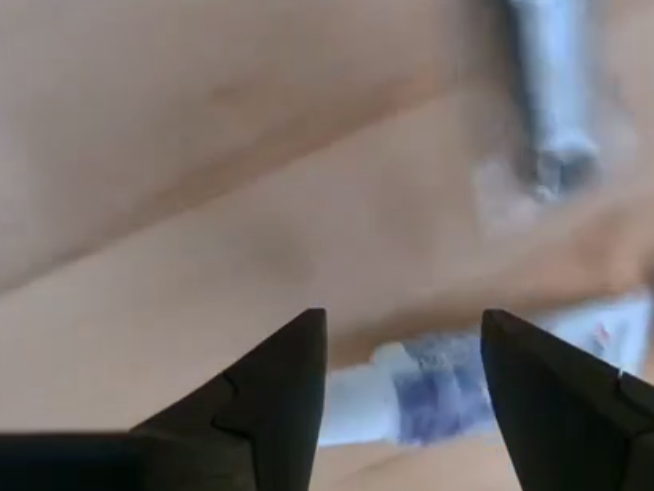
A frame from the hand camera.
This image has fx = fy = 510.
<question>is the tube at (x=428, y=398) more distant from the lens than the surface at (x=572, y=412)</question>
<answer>yes</answer>
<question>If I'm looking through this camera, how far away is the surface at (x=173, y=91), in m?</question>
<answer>0.101 meters</answer>
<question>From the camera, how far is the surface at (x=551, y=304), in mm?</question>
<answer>138 millimeters</answer>
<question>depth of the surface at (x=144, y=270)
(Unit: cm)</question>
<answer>11.7 centimeters</answer>
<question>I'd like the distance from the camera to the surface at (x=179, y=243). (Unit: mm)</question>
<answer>115 millimeters</answer>
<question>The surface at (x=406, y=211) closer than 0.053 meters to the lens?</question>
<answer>no</answer>
